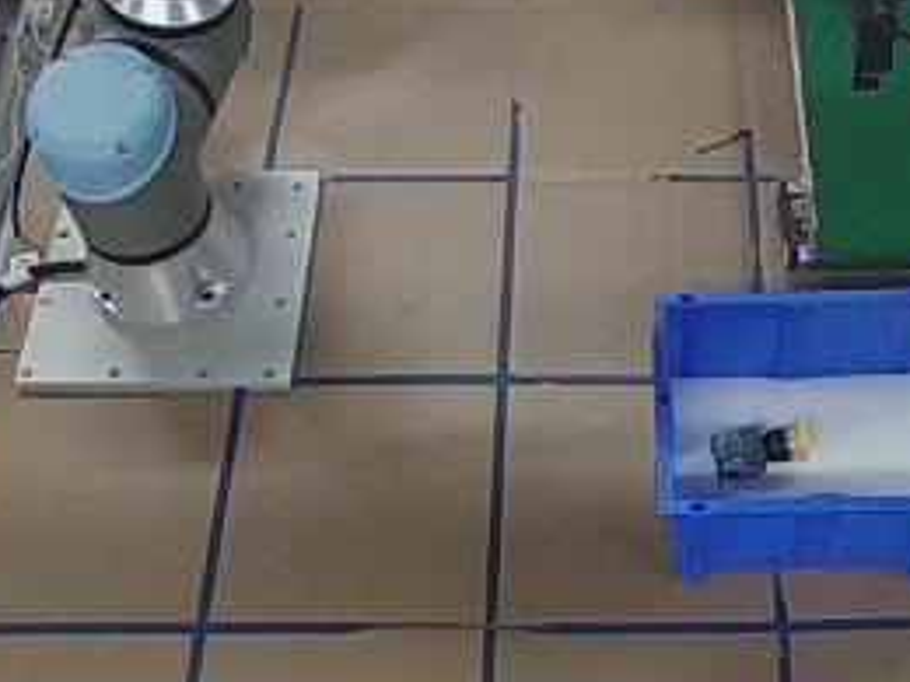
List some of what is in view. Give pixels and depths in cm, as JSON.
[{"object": "yellow mushroom push button", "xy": [740, 452], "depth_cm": 107.9}, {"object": "green conveyor belt", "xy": [890, 169], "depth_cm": 121.2}]
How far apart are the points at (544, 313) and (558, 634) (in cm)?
32.2
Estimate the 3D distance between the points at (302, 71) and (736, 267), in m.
0.52
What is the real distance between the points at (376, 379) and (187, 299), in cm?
18.4
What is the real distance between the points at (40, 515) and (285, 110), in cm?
49.3
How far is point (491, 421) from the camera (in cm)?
115.6
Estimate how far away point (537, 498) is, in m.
1.12
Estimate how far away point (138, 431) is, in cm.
115.5
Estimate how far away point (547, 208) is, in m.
1.28
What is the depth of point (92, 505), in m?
1.12
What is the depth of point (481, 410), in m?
1.16
